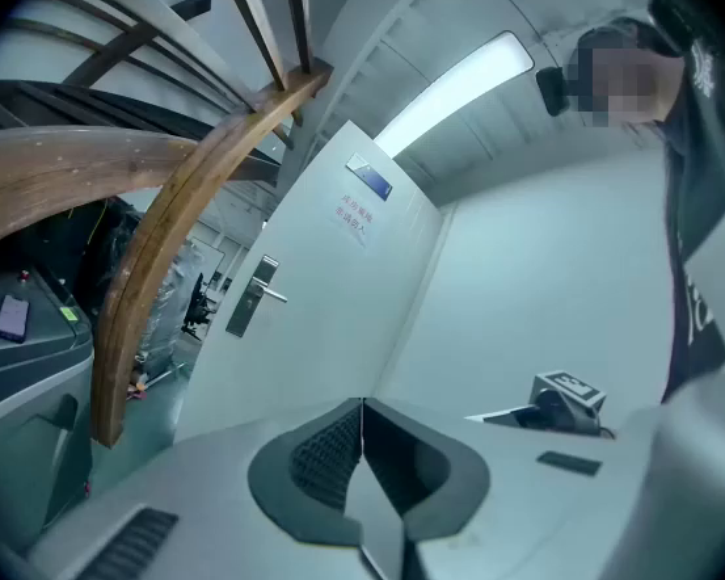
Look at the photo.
viewer distance to the spot at pixel (273, 291) - 31.7 in.
estimated depth of the handle at pixel (253, 298) - 30.0 in.
closer one (the spot at pixel (239, 155), the spot at pixel (488, 163)) - The spot at pixel (239, 155).
the spot at pixel (213, 210) depth - 143.3 in.
the spot at pixel (527, 356) z-depth - 24.8 in.
